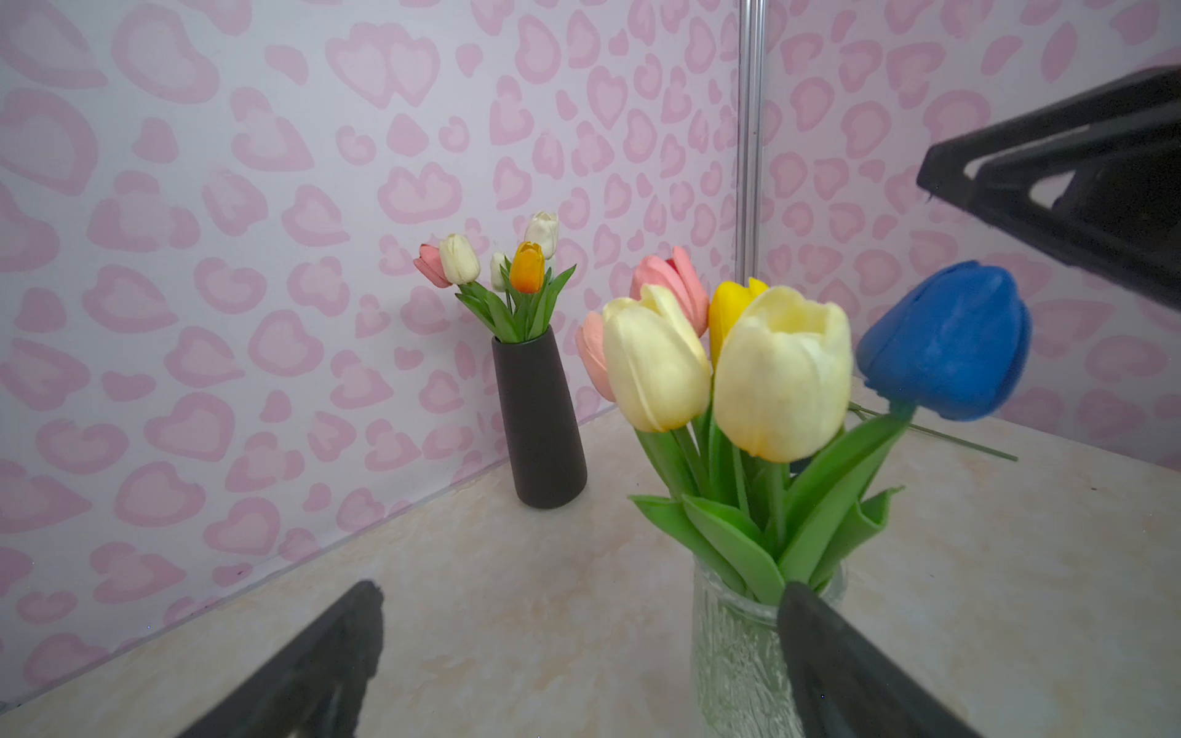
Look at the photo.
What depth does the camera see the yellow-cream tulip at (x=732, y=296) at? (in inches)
6.9in
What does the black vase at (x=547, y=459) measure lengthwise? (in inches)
8.0in
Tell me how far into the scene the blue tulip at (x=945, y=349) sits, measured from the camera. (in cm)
11.7cm
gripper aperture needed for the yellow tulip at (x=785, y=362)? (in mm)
34mm
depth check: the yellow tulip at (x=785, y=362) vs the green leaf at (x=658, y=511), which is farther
The green leaf
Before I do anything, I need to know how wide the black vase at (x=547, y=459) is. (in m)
0.084m
